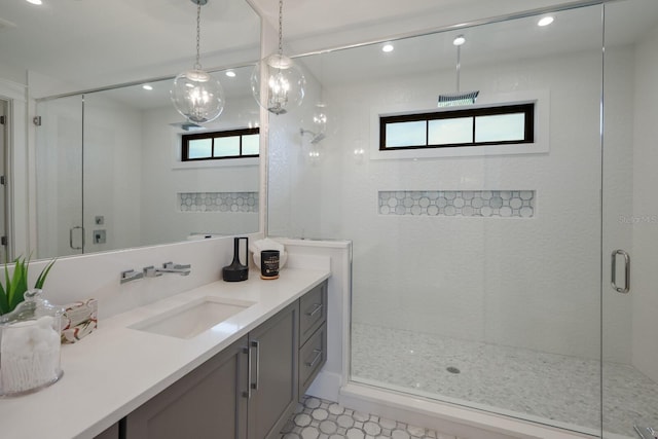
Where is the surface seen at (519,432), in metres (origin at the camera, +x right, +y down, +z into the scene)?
(1.02, 1.13, 1.46)

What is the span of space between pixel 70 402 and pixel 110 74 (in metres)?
1.12

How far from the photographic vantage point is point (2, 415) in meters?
0.52

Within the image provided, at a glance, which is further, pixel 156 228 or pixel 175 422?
pixel 156 228

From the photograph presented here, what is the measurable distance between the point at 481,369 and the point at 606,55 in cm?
246

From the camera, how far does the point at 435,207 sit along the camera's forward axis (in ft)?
8.50

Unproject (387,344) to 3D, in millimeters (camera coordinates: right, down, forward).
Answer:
(510, 1102, 2398)

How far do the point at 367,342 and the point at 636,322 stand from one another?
188 centimetres

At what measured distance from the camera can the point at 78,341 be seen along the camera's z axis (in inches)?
33.0

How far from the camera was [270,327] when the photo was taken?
3.82 feet

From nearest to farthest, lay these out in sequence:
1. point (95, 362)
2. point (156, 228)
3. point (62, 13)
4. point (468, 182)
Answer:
point (95, 362) < point (62, 13) < point (156, 228) < point (468, 182)

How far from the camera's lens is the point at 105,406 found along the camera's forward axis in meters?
0.55

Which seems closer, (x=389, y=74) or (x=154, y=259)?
(x=154, y=259)

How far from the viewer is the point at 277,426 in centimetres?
122

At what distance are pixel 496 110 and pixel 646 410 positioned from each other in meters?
2.28

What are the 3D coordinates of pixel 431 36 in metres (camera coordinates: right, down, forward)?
(0.81, -1.44, 2.15)

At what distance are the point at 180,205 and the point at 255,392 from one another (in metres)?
0.95

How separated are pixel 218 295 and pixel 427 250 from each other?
1.96m

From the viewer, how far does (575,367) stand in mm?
2102

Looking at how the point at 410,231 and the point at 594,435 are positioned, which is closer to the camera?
the point at 594,435

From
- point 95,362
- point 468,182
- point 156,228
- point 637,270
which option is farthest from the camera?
point 468,182

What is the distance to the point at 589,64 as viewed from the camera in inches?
81.9

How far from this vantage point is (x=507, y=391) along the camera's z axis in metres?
1.83
